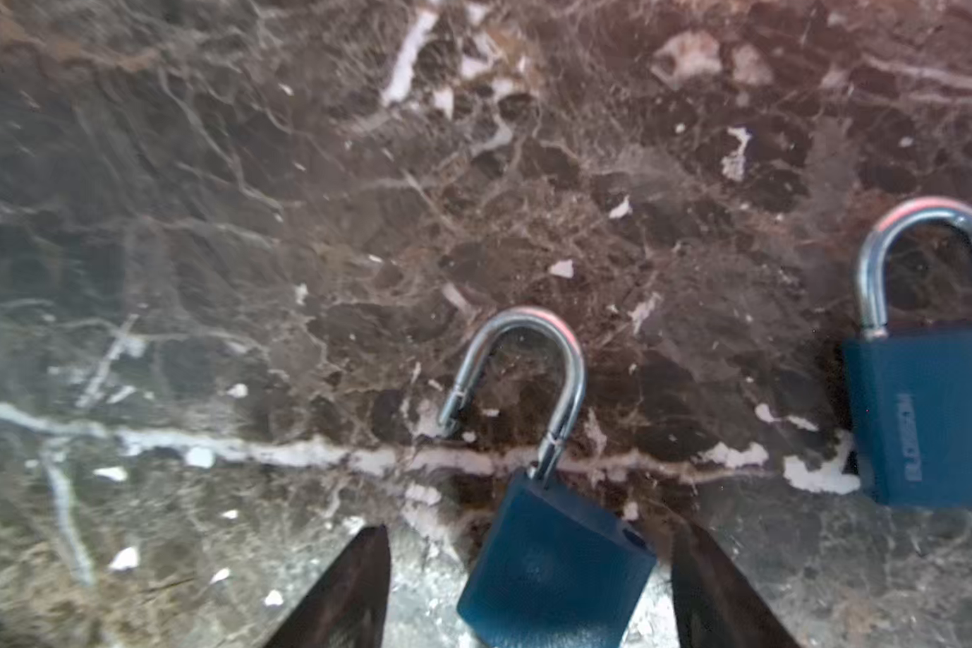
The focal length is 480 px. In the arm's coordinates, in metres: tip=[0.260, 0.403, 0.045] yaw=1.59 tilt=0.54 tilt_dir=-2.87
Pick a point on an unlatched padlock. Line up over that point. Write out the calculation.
Unlatched padlock: at (550, 588)
Where the gripper would land: (531, 516)
Error right in the image ≈ 0.005 m
Error up in the image ≈ -0.014 m
Image right, in the arm's axes = (cos(yaw), sin(yaw)) = (cos(1.59), sin(1.59)) = (-0.019, 1.000)
Image up, in the arm's axes = (-sin(yaw), cos(yaw)) = (-1.000, -0.019)
Move = error right × image right + error up × image up = 0.005 × (-0.019, 1.000) + (-0.014) × (-1.000, -0.019) = (0.014, 0.005) m
New position = tip + move = (0.260, 0.403) + (0.014, 0.005) = (0.274, 0.408) m
Length of the move = √(0.014² + 0.005²) = 0.015 m
Lined up before the move (within 0.02 m)? 0.015 < 0.02, so yes
